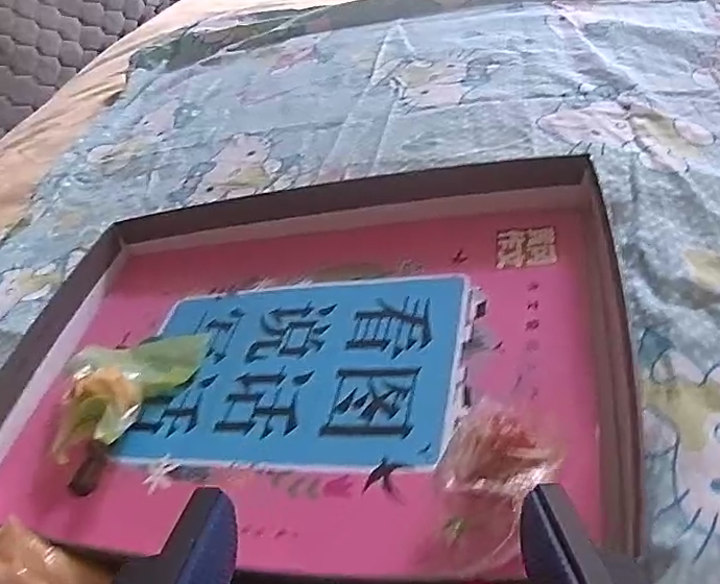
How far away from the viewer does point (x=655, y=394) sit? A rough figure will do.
~0.22 m
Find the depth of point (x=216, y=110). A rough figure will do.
~0.58 m
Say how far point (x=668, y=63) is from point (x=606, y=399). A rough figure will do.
~0.34 m
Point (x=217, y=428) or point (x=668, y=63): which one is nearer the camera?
point (x=217, y=428)
